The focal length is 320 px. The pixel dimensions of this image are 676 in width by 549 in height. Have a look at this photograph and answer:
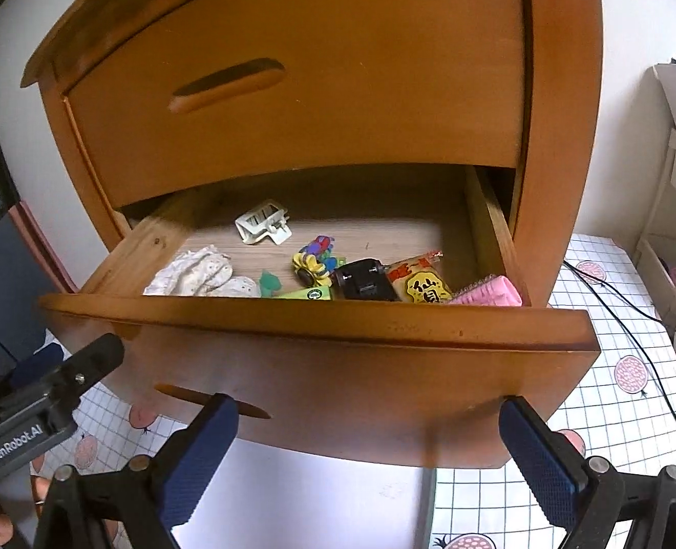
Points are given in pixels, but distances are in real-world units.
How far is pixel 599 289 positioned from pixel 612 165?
25.9 centimetres

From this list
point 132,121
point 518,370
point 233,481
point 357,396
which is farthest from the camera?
point 233,481

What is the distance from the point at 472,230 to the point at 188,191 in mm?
351

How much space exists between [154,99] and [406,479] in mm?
429

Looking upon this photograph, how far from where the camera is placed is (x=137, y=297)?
0.13m

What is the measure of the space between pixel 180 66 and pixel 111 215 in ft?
0.64

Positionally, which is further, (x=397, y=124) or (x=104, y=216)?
(x=104, y=216)

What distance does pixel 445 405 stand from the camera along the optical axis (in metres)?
0.11

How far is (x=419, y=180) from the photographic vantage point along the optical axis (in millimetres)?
364

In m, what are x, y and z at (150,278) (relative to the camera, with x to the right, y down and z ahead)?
(-0.224, 0.000, 0.327)

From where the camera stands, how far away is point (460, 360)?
8.9cm

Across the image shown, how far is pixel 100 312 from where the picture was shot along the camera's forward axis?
0.13 m

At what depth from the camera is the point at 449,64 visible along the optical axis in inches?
5.55

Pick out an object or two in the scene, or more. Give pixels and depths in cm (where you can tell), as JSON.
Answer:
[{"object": "white clip", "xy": [261, 224], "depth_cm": 32.4}, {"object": "black box", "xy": [363, 279], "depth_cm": 23.1}, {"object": "snack packet", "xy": [419, 281], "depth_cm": 21.9}, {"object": "colourful flower toy", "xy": [315, 264], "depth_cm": 24.2}, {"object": "black cable", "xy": [630, 334]}, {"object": "white lace cloth", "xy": [196, 271]}]

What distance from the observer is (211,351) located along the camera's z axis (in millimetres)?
118

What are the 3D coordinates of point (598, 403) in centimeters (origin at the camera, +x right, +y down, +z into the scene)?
(33.4, 16.0, 27.6)

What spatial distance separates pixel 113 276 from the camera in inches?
10.69

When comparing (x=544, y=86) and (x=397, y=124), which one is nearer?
(x=544, y=86)
